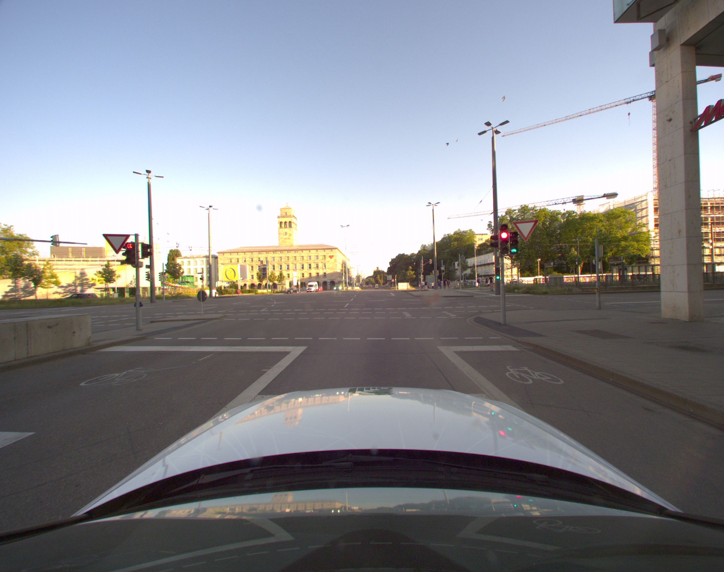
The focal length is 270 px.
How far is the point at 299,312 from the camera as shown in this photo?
591 inches

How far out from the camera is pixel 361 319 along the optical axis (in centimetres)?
1173

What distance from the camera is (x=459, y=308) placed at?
15.6 m

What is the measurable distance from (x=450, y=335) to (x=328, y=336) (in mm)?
3668

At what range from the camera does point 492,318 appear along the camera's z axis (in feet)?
37.7

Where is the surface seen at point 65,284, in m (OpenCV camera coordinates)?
(-66.93, 0.10, 60.07)

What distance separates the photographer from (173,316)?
15543 mm

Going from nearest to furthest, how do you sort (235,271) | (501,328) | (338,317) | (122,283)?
(501,328), (338,317), (122,283), (235,271)

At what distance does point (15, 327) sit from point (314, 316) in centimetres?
889

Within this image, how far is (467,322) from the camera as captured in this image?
419 inches

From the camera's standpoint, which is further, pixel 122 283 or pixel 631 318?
pixel 122 283

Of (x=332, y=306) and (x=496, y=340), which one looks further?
(x=332, y=306)

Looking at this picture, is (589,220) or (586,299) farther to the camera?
(589,220)

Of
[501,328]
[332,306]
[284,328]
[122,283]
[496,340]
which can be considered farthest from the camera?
[122,283]

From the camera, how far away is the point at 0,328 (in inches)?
202

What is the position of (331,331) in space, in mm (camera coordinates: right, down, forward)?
(-1170, 1521, 8824)

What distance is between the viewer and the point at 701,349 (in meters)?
5.84

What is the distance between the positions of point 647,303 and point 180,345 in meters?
22.7

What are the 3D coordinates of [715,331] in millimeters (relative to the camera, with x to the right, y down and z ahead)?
(9436, 1254, 7331)

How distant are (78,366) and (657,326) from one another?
48.4ft

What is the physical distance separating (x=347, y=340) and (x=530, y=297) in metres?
18.9

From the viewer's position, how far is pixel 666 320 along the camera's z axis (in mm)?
9293

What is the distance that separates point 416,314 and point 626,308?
33.5 feet
